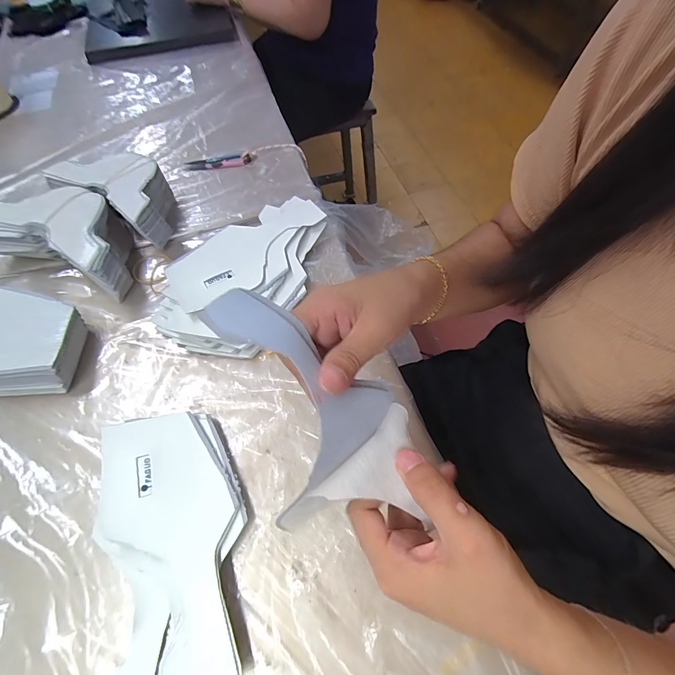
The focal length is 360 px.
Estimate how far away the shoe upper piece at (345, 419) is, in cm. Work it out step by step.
Edge pixels: (199, 312), (428, 522)
True size ≈ 18.1 cm
Size in the image = √((428 - 199)² + (522 - 312)²) = 311 px
Depth = focal length · true size / size in the image = 360 · 18.1 / 311 = 21.0 cm
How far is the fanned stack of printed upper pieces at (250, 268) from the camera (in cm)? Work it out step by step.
Edge pixels: (309, 199), (188, 351)
True size ≈ 23.5 cm
Size in the image = √((309 - 188)² + (351 - 199)²) = 194 px
Depth = focal length · true size / size in the image = 360 · 23.5 / 194 = 43.6 cm
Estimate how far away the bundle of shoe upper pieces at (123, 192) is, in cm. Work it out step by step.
Edge pixels: (48, 167), (170, 238)
True size ≈ 19.1 cm
Size in the image = √((170 - 48)² + (238 - 167)²) = 141 px
Depth = focal length · true size / size in the image = 360 · 19.1 / 141 = 48.8 cm
